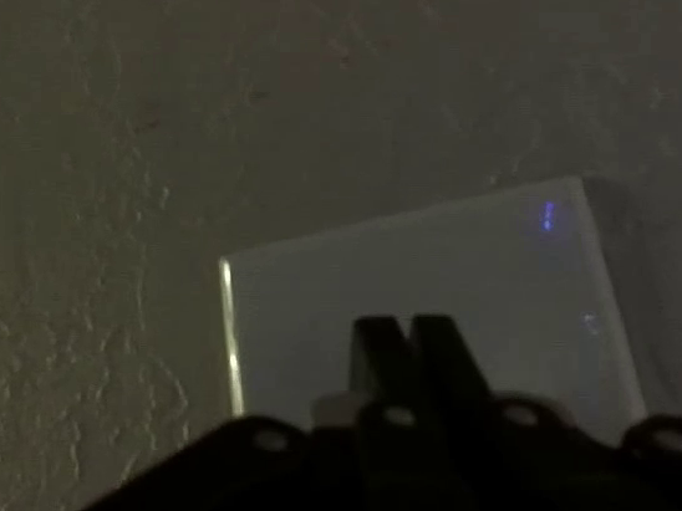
- the spot at pixel (295,179) observed depth (cm): 22
- nearer to lens (the spot at pixel (362,463) / the spot at pixel (322,255)): spot at pixel (362,463)
- distance camera to the spot at pixel (663,175) (cm): 20
- lens-to-spot at pixel (471,269) distance (cm): 20
- the spot at pixel (627,361) z-depth (cm): 18
